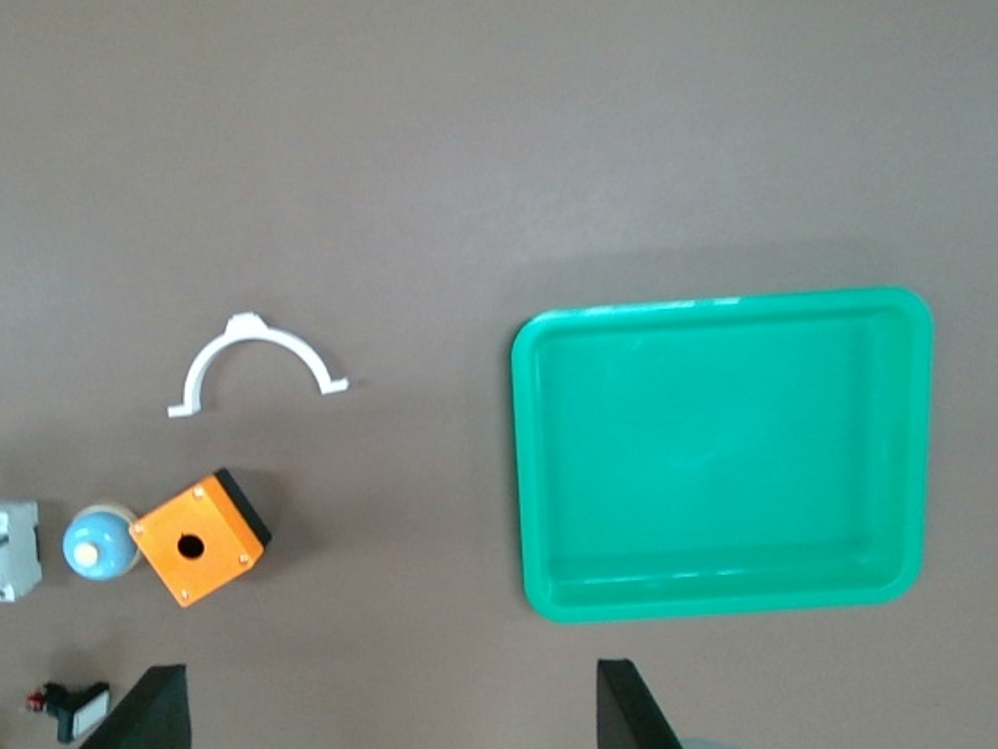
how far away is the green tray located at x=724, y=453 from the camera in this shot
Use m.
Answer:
About 0.587 m
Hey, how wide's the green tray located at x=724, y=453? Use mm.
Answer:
About 333 mm
